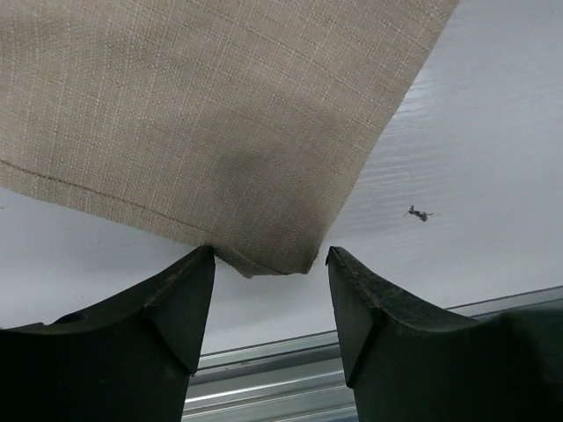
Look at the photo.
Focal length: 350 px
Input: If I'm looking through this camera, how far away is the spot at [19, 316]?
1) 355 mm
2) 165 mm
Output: 2
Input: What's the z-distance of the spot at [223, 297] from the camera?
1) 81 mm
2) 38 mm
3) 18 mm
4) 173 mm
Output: 4
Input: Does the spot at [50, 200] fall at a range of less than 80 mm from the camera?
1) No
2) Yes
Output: 1
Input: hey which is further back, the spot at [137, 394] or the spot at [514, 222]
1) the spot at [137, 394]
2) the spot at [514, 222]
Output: 2
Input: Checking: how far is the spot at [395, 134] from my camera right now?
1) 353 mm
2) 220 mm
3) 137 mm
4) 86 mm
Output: 3
